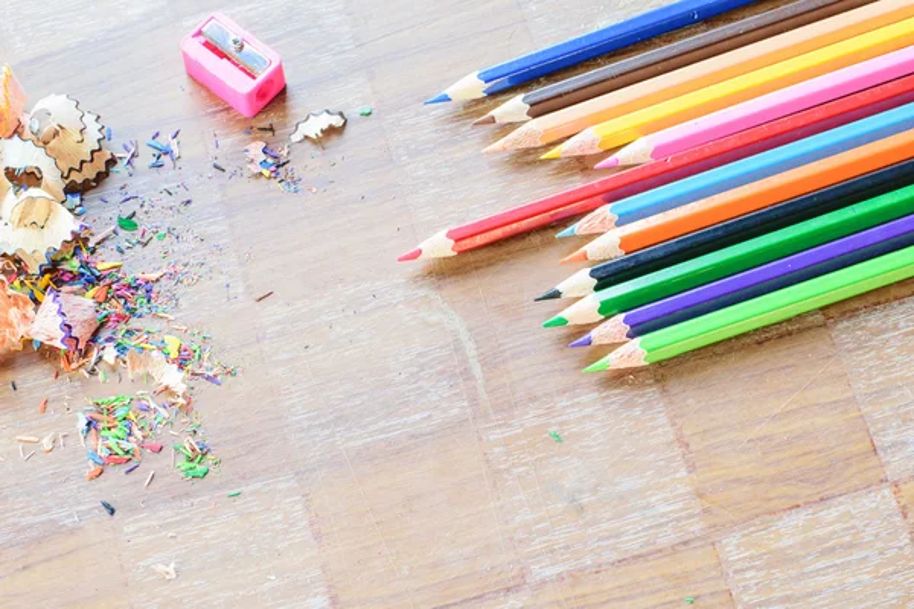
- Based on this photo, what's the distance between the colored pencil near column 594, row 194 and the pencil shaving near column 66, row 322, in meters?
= 0.135
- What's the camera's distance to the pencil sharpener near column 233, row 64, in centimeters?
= 44.7
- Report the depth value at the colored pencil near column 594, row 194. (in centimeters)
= 43.7
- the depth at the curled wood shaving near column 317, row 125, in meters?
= 0.449
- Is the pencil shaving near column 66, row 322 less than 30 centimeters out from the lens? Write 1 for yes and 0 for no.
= 0
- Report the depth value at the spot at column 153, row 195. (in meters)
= 0.447
